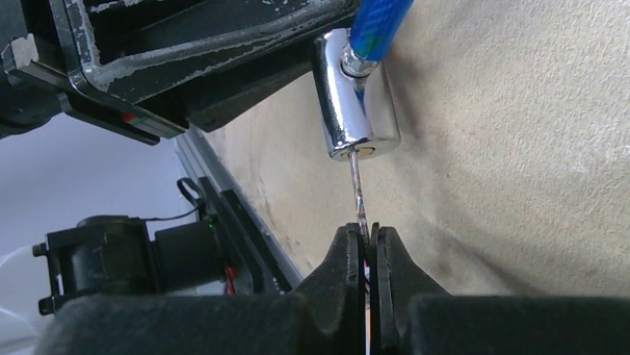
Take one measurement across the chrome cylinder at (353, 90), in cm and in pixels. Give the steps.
Physical size ≈ 4.3 cm
Edge pixels: (342, 28), (366, 157)
Size in the image = sqrt((366 - 342)^2 + (157 - 28)^2) = 131 px
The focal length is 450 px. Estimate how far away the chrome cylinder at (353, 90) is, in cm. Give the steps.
Depth = focal length * physical size / size in the image = 450 * 4.3 / 131 = 14.8 cm
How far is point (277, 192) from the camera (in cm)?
31.4
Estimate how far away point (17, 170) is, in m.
0.588
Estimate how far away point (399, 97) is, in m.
0.166
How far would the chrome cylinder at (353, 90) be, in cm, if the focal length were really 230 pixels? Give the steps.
Depth = focal length * physical size / size in the image = 230 * 4.3 / 131 = 7.5 cm
